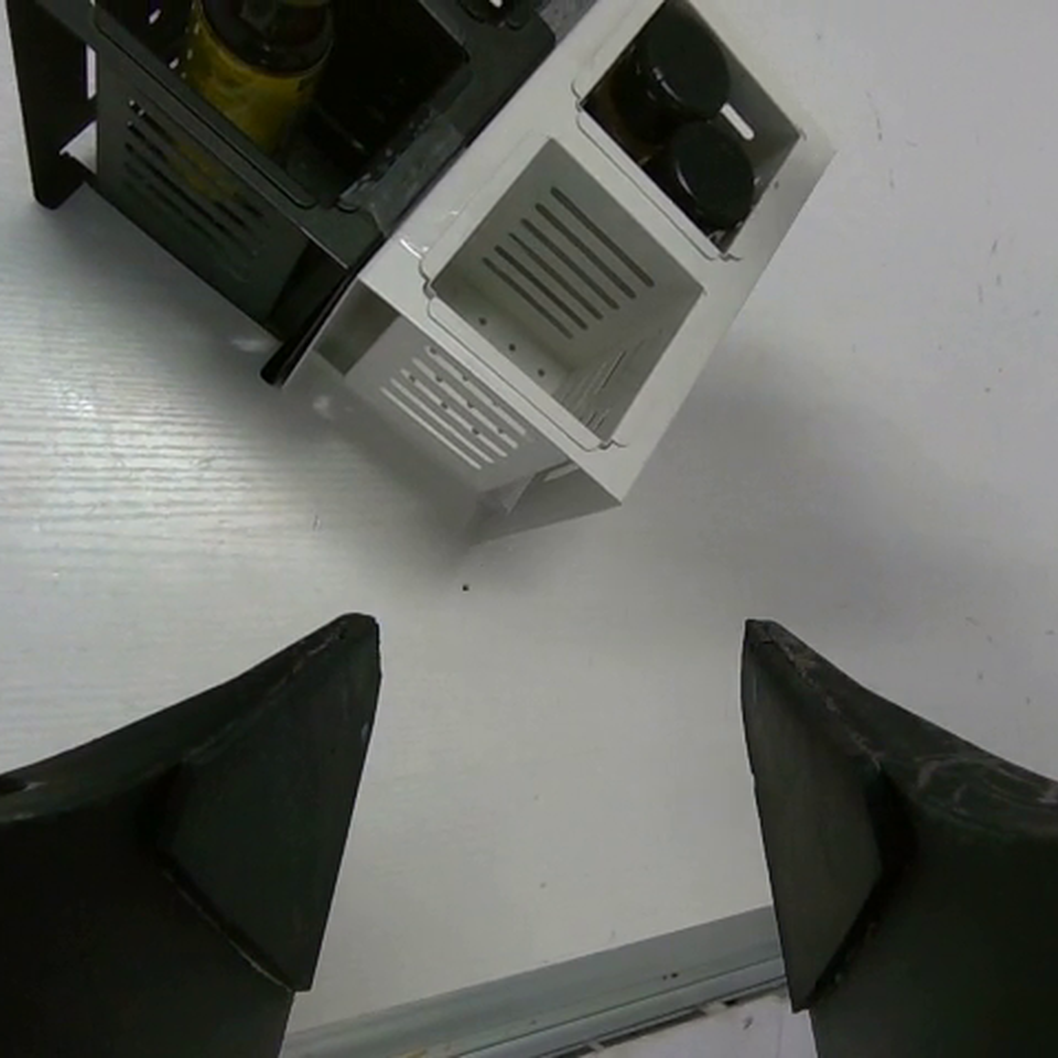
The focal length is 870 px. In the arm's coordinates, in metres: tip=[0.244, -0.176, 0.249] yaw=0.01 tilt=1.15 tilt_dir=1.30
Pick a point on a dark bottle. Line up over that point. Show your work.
Dark bottle: at (671, 82)
Spot straight below the gripper: (267, 666)
Offset right in the image ~ 0.095 m
Offset up in the image ~ 0.208 m
Image right, in the arm's axes = (cos(yaw), sin(yaw)) = (cos(0.01), sin(0.01)) = (1.000, 0.010)
Image up, in the arm's axes = (-sin(yaw), cos(yaw)) = (-0.010, 1.000)
Move = offset right * image right + offset up * image up = 0.095 * (1.000, 0.010) + 0.208 * (-0.010, 1.000) = (0.093, 0.209) m
New position = tip + move = (0.244, -0.176) + (0.093, 0.209) = (0.337, 0.033) m
Distance to move = sqrt(0.093**2 + 0.209**2) = 0.229 m
Lined up before moving (within 0.02 m)? 0.229 >= 0.02, so no
